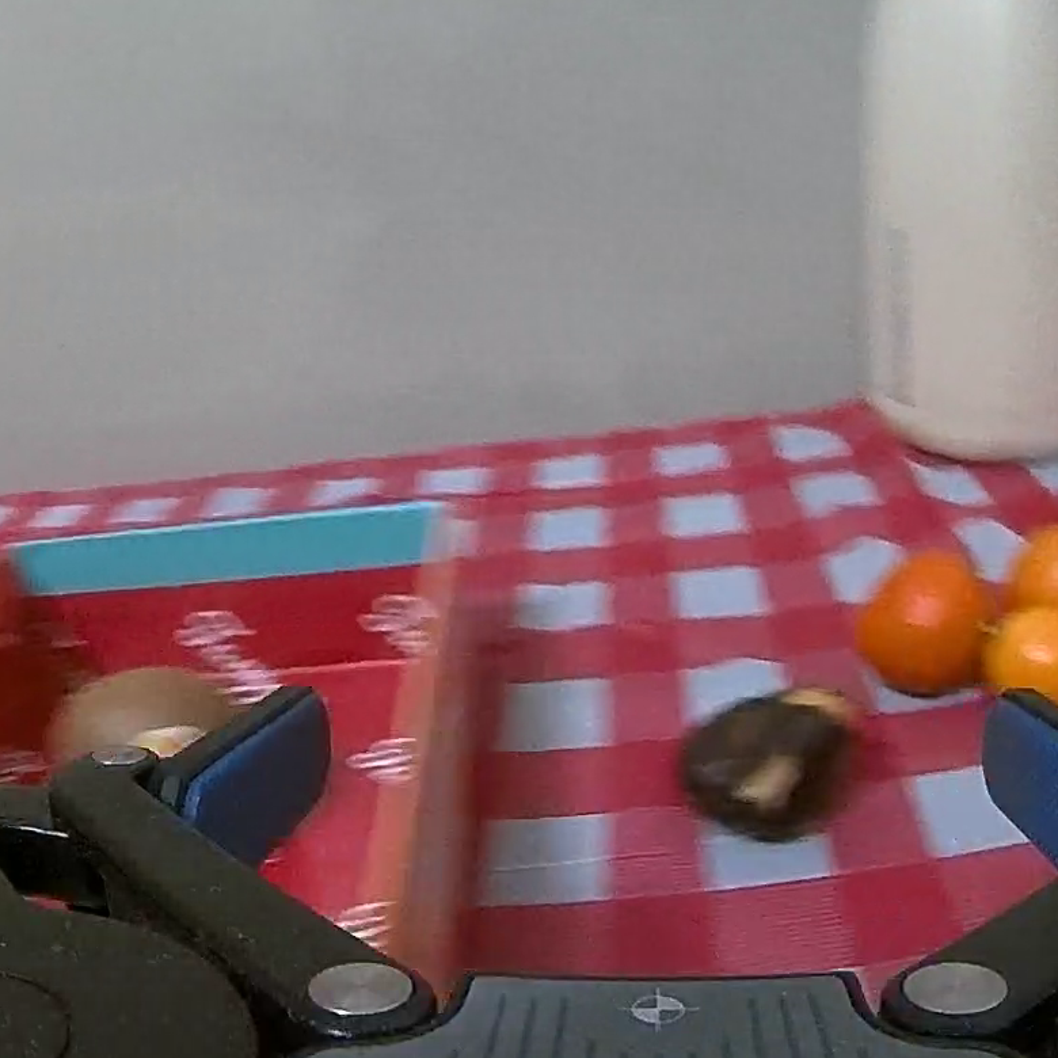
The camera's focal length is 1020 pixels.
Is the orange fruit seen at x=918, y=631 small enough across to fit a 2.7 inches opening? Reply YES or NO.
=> YES
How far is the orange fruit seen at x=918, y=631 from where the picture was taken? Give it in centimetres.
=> 28.1 centimetres
